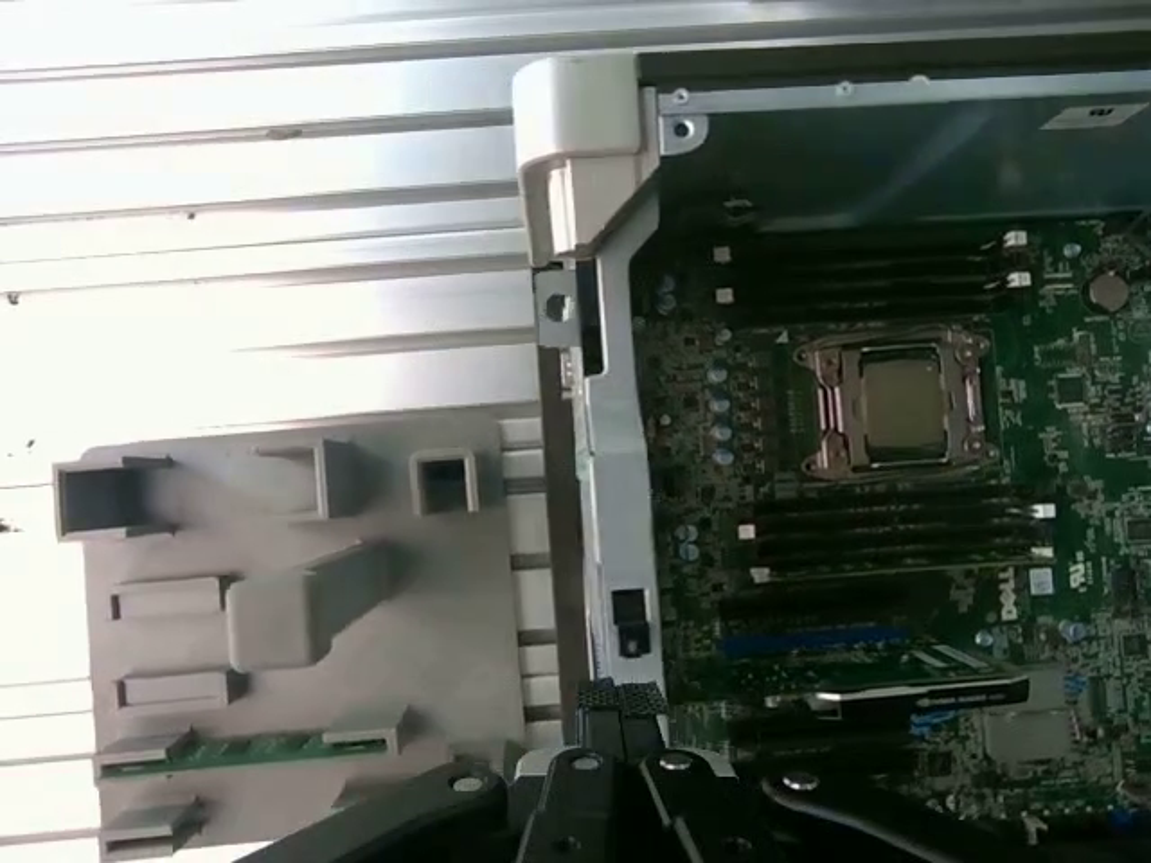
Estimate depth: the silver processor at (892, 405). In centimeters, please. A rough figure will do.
36 cm

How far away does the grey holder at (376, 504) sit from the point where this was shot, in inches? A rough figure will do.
14 in

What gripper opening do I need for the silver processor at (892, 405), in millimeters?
41 mm

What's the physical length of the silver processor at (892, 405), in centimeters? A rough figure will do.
6 cm

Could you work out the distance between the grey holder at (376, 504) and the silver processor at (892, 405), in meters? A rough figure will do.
0.27 m

